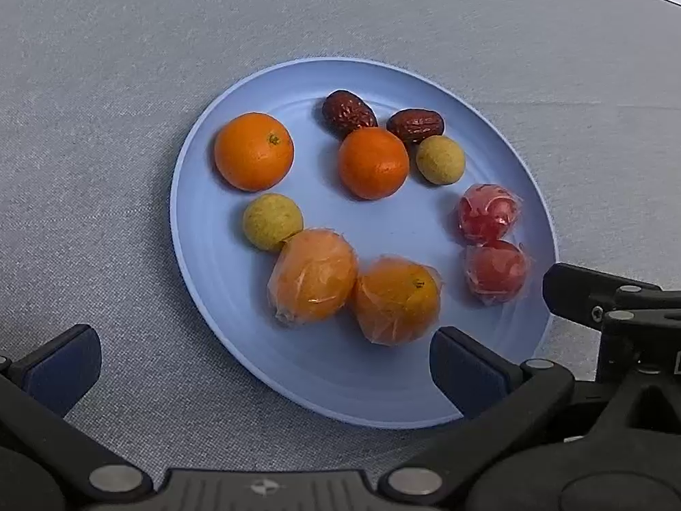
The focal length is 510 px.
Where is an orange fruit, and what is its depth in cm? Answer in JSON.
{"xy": [255, 153], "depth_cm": 23.6}
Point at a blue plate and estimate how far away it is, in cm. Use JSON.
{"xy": [323, 366], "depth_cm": 21.3}
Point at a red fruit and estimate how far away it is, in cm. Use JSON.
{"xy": [487, 208], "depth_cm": 24.5}
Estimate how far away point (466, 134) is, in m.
0.282
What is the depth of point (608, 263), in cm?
27.6
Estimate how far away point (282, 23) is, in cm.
32.8
